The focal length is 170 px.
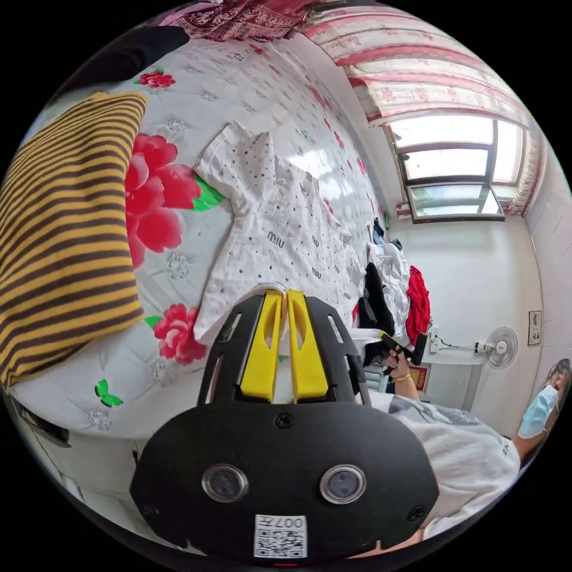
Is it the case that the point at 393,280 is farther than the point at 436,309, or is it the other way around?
the point at 436,309

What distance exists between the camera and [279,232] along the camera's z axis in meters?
0.302

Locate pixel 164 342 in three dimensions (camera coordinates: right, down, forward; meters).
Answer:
(-0.139, 0.058, 0.155)

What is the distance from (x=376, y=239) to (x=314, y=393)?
118.8 cm

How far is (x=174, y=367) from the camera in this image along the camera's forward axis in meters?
0.158

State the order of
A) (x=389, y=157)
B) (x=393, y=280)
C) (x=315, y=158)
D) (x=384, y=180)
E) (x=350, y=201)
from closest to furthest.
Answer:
1. (x=315, y=158)
2. (x=350, y=201)
3. (x=393, y=280)
4. (x=389, y=157)
5. (x=384, y=180)

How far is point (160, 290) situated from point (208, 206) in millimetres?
127

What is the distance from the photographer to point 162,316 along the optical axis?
15.7cm

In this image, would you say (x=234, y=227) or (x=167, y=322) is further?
(x=234, y=227)

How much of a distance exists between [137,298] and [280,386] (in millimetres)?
283

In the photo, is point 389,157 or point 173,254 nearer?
point 173,254

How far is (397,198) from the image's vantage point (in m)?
1.631

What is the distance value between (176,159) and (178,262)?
14.3 cm

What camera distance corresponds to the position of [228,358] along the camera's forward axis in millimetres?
71

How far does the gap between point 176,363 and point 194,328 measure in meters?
0.050

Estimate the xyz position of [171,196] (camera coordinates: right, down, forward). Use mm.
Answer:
(-142, -116, 158)

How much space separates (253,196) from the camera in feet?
0.836

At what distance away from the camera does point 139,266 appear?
0.137 meters

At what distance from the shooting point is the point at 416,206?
65.63 inches

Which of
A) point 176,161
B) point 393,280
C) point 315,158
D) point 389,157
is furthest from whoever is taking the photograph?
point 389,157

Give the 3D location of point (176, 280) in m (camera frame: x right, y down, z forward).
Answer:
(-0.129, -0.012, 0.172)

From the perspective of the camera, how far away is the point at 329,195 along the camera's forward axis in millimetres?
521

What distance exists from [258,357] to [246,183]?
28.3 cm
